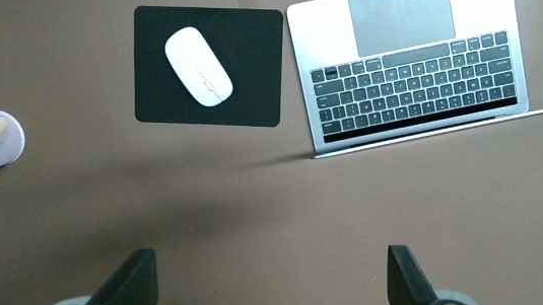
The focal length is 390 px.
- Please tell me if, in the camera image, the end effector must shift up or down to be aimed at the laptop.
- up
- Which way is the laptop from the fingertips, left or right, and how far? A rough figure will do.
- right 17 cm
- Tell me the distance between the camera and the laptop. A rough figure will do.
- 53 cm
